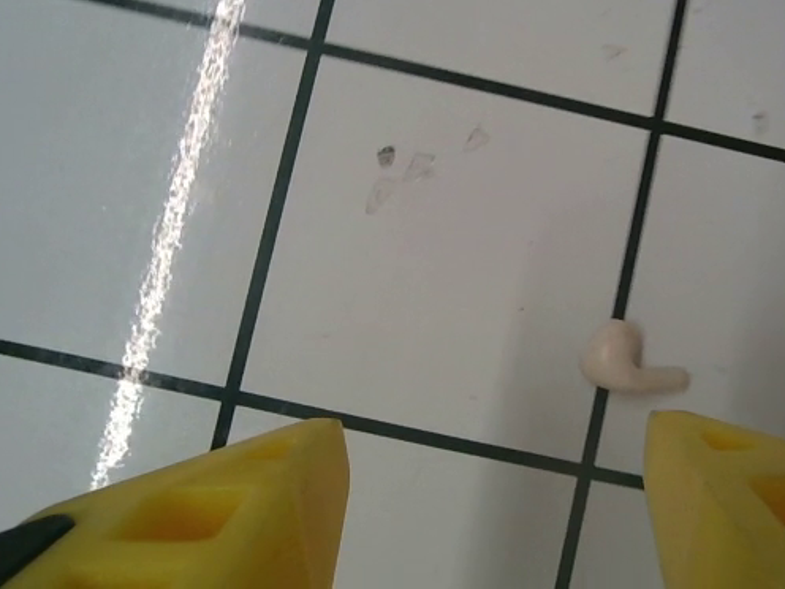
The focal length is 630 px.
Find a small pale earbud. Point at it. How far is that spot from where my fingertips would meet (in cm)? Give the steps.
Where the fingertips would meet: at (492, 446), depth ≈ 9.3 cm
Small pale earbud: at (611, 363), depth ≈ 17.4 cm
Ahead = object depth - fingertip depth = 17.4 - 9.3 = 8.1 cm
Right of the fingertips ≈ 3.5 cm
Down from the fingertips ≈ 0.7 cm
Total distance = √(ahead² + right² + down²) = √(8.1² + 3.5² + 0.7²) = 8.9 cm
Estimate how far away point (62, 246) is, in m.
0.170
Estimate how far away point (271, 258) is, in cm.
17.3
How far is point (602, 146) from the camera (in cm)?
17.9
